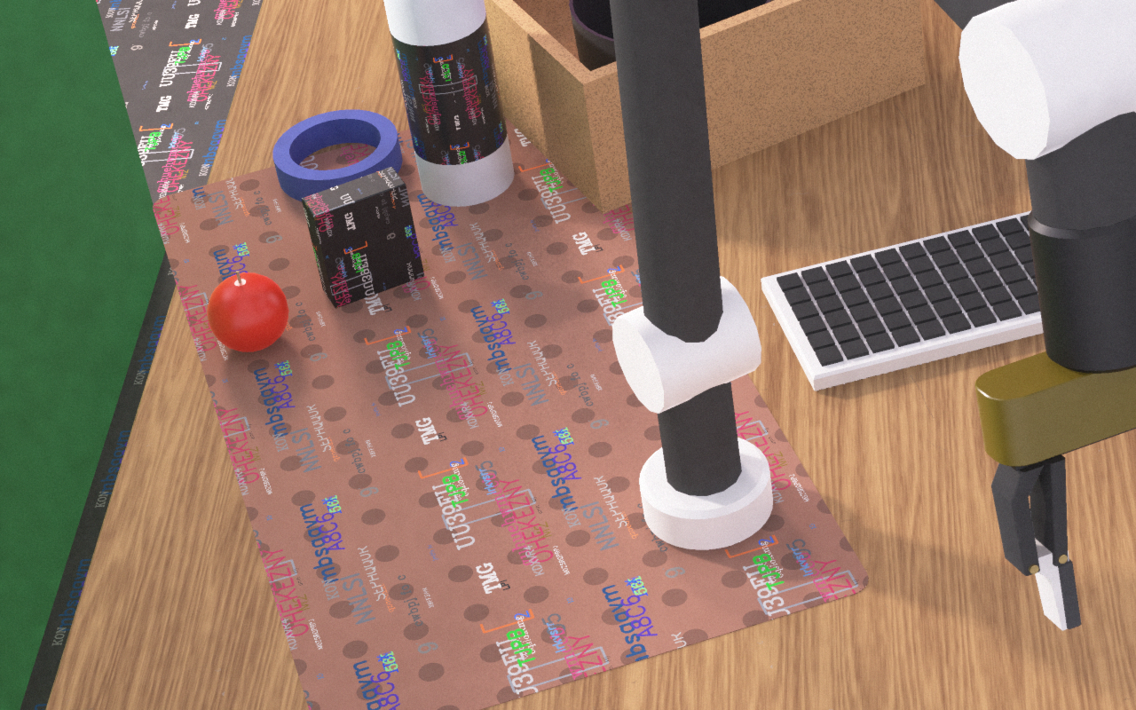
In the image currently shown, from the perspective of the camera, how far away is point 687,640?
5.493 ft

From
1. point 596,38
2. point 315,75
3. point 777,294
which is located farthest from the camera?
point 315,75

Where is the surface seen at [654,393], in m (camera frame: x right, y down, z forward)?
(0.055, 0.024, 1.666)

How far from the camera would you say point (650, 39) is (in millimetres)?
1500

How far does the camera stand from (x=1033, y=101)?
1.117m

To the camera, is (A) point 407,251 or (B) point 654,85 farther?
(A) point 407,251

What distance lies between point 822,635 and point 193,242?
2.285 feet

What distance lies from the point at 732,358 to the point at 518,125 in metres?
0.564

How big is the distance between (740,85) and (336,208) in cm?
34.0

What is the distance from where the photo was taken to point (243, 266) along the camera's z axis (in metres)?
2.074

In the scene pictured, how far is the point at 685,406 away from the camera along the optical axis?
1.684 metres

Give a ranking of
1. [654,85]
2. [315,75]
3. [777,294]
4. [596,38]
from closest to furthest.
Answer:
[654,85]
[777,294]
[596,38]
[315,75]

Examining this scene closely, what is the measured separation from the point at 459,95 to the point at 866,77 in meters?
0.336

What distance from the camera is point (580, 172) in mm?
2075

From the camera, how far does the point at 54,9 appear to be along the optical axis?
2835mm

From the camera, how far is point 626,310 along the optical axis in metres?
1.961

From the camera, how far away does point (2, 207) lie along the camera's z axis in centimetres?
263.2

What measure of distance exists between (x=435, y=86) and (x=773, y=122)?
0.904ft

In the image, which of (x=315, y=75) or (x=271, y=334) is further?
(x=315, y=75)

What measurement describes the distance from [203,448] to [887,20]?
649 millimetres

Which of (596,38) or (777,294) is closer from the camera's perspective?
(777,294)

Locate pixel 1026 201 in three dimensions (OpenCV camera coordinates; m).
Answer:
(0.350, -0.117, 2.003)

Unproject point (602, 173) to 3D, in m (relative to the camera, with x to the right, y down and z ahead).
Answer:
(0.027, -0.141, 2.044)
